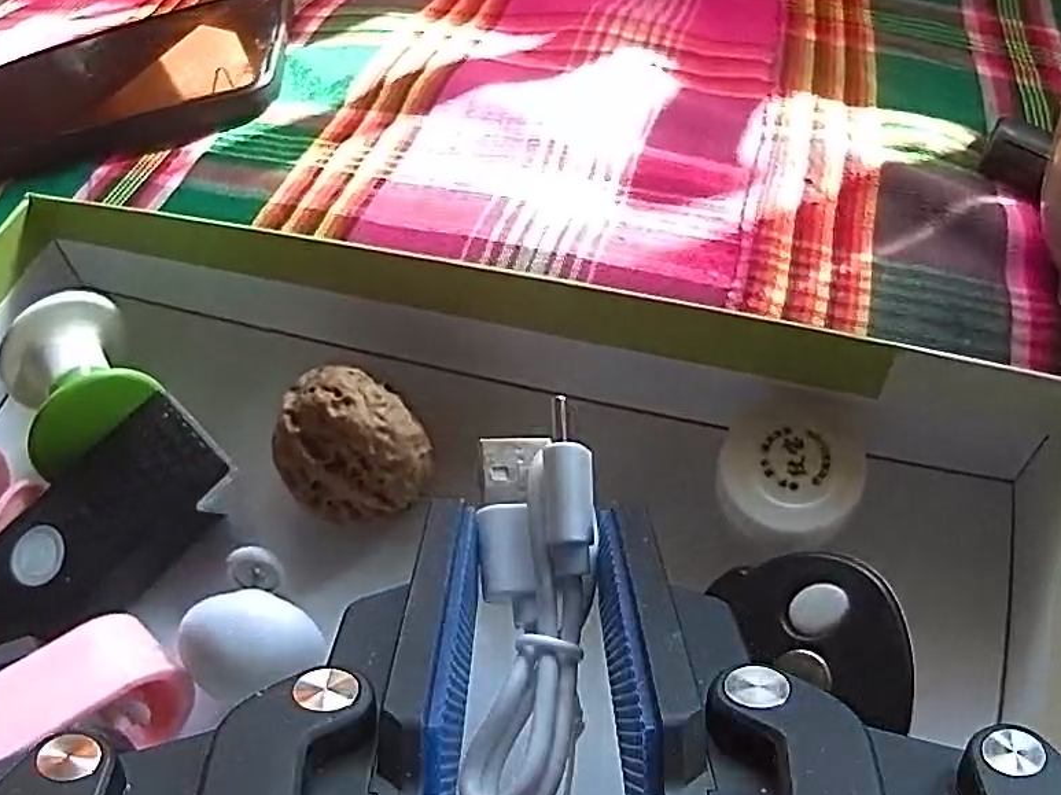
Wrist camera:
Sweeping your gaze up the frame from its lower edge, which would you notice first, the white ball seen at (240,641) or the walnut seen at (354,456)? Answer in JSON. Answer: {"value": "the white ball"}
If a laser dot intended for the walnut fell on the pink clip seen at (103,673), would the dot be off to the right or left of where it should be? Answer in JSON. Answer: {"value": "left"}
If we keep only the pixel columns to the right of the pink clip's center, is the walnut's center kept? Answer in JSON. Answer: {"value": "yes"}
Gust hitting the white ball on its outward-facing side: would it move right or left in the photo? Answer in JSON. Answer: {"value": "right"}
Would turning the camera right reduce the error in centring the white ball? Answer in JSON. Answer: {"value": "no"}
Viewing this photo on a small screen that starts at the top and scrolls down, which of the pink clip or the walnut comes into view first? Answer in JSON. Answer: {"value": "the walnut"}
